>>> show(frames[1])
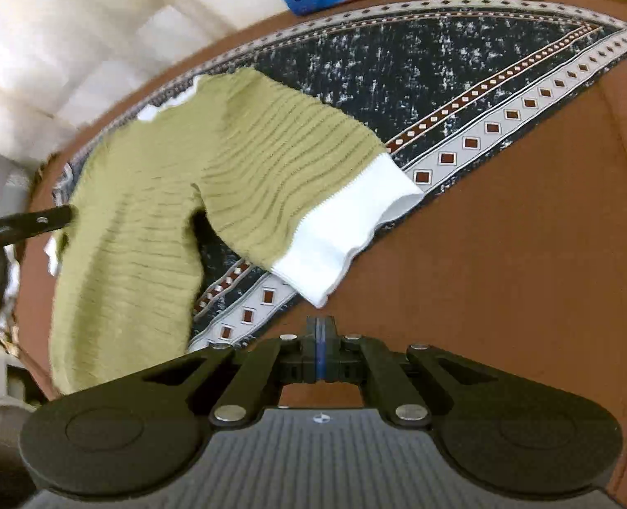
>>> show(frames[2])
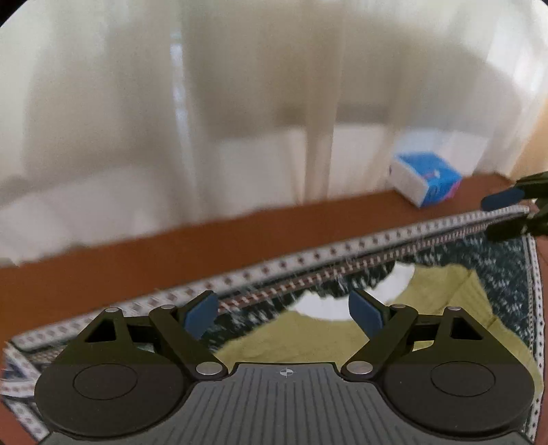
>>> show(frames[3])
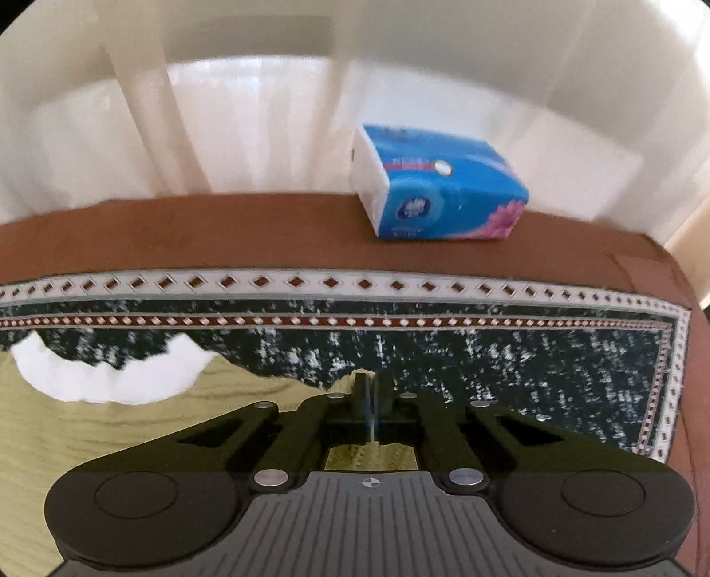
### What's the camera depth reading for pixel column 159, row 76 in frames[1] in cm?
About 47.7 cm

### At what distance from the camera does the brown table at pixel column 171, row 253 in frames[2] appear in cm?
About 29.3 cm

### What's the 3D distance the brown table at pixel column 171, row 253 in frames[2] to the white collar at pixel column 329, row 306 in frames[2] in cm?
About 19.5 cm

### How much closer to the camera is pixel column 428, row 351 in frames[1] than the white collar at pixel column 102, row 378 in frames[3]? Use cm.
4.6 cm

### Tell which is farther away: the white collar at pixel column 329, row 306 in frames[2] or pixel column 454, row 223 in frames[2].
Pixel column 454, row 223 in frames[2]

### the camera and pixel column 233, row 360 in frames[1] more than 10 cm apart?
No

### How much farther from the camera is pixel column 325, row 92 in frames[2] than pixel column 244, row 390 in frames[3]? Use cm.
12.1 cm

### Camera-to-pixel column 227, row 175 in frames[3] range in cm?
About 25.9 cm

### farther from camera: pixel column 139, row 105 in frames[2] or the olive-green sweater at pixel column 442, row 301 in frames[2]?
The olive-green sweater at pixel column 442, row 301 in frames[2]

